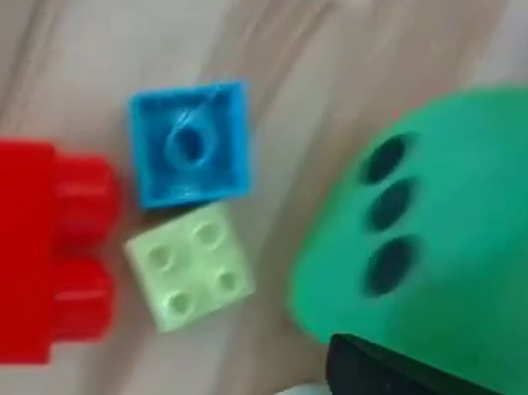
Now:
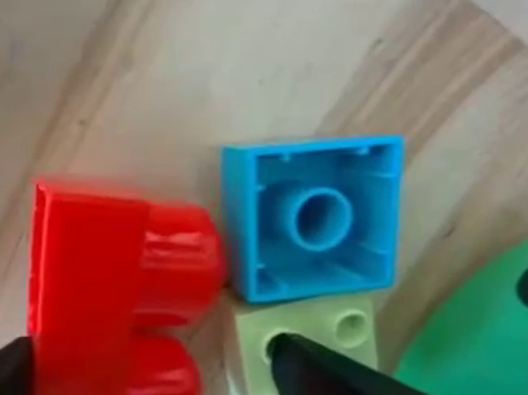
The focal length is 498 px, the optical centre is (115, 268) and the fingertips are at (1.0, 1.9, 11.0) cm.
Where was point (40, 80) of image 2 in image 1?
out of view
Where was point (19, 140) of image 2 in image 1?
out of view
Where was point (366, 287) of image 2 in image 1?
[226, 194]
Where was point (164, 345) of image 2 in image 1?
[82, 262]
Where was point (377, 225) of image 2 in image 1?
[232, 147]
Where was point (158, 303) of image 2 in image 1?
[73, 226]
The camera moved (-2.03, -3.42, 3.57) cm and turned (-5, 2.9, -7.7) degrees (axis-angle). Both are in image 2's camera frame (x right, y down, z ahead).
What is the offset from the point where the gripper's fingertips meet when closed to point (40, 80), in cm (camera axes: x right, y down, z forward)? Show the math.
Same point in image 1: out of view, so can't triangulate
Estimated depth ≈ 10.3 cm
Right of the camera = (x − centre x) × depth ÷ focal length = (40 − 115) × 10.3 ÷ 498 = -1.6 cm
Down from the camera = (y − centre y) × depth ÷ focal length = (80 − 268) × 10.3 ÷ 498 = -3.9 cm
From the fingertips = (right, down, depth) − fingertips = (-1.6, -3.9, 10.3) − (1.0, 1.9, 11.0) = (-2.6, -5.8, -0.7) cm
Between the fingers? no
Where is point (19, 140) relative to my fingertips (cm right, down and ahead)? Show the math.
Same point in image 1: out of view, so can't triangulate
Estimated depth ≈ 10.7 cm
Right of the camera = (x − centre x) × depth ÷ focal length = (19 − 115) × 10.7 ÷ 498 = -2.1 cm
Down from the camera = (y − centre y) × depth ÷ focal length = (140 − 268) × 10.7 ÷ 498 = -2.8 cm
From the fingertips = (right, down, depth) − fingertips = (-2.1, -2.8, 10.7) − (1.0, 1.9, 11.0) = (-3.1, -4.7, -0.3) cm
Between the fingers? no
